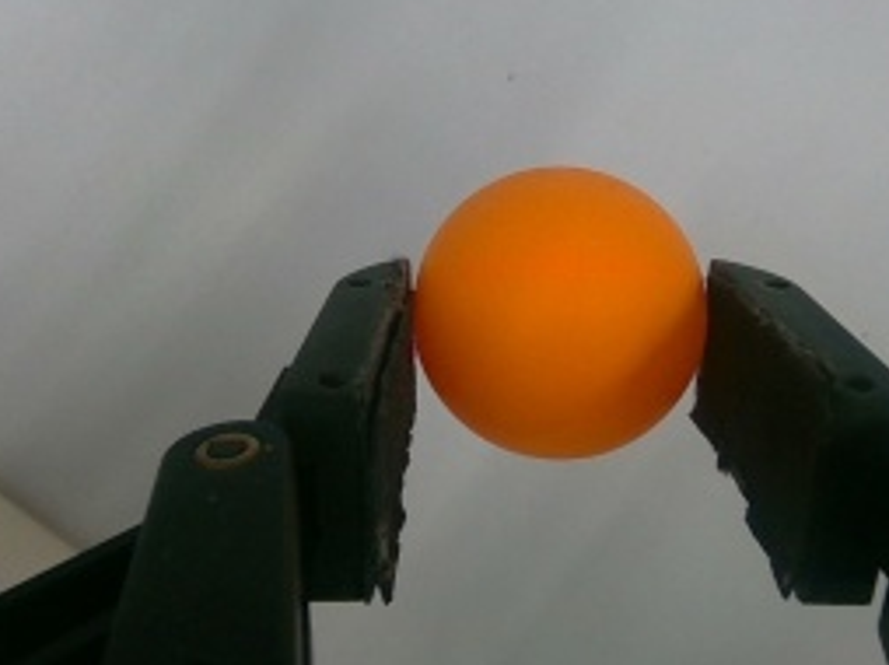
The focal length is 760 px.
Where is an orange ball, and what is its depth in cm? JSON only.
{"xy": [558, 316], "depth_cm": 8.1}
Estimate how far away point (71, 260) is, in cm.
22.3
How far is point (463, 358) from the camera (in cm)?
8.7
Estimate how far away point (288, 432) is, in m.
0.07
